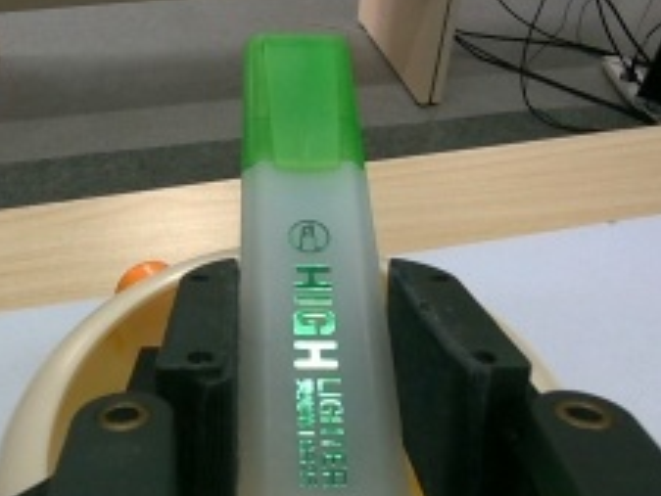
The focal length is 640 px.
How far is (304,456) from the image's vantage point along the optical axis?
82 mm

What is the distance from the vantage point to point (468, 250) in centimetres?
28.7

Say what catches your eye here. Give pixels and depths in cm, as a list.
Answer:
- green highlighter (312,344): 9.2 cm

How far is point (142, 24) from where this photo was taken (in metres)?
2.047

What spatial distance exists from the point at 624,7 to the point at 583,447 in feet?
6.526

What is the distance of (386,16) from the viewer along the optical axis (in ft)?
6.069

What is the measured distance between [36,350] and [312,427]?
0.185 m

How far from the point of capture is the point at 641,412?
0.230 meters

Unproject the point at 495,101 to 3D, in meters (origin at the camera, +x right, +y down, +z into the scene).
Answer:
(0.419, -0.379, 1.717)

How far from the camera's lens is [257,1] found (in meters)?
2.218

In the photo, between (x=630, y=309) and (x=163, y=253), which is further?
(x=163, y=253)

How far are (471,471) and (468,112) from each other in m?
1.661

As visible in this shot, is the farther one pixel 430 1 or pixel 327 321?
pixel 430 1

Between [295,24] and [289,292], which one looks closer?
[289,292]

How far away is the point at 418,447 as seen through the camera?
0.278 feet

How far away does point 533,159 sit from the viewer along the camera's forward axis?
0.382 m

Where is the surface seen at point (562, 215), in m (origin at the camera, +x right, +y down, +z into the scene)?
(0.119, -0.016, 0.345)

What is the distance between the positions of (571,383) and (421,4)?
1.524m
